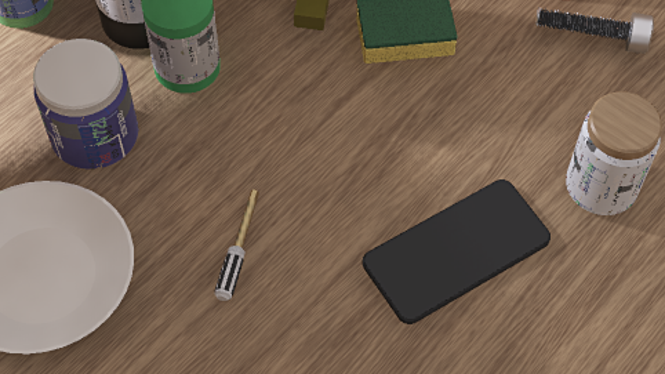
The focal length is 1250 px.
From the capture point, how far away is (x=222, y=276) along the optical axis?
107.1cm

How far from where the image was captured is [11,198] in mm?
1102

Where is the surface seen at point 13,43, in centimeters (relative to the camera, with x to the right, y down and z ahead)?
(-30.4, -13.7, 121.0)

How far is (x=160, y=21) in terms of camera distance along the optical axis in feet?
3.597

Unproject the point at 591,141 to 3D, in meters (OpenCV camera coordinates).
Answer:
(0.219, -0.039, 1.049)

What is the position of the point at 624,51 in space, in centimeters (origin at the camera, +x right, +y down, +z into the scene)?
(28.6, -13.3, 121.2)

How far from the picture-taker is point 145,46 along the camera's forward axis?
120.5 centimetres

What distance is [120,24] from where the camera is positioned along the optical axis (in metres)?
1.177

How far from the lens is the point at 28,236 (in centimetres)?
110.2

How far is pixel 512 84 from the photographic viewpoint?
3.908 ft

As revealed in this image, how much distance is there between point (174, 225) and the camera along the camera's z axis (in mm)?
1112

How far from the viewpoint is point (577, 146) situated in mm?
1080
